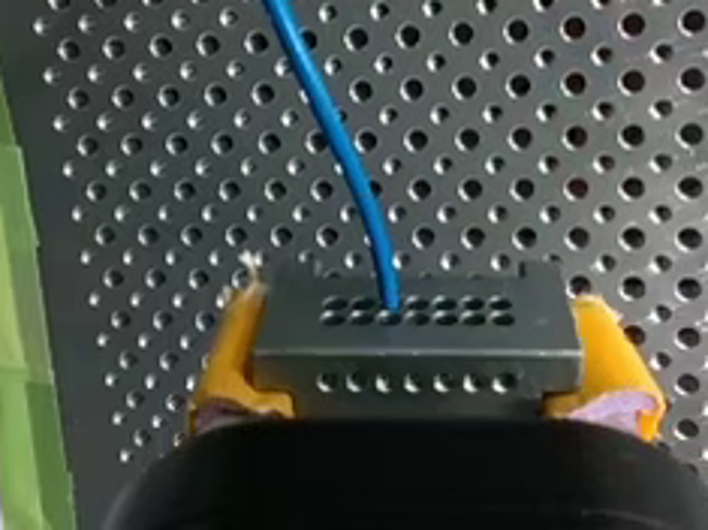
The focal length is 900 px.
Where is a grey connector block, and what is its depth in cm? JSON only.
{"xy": [465, 356], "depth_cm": 11.2}
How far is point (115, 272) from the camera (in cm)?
40.0
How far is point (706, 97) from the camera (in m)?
0.320
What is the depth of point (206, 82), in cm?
35.9
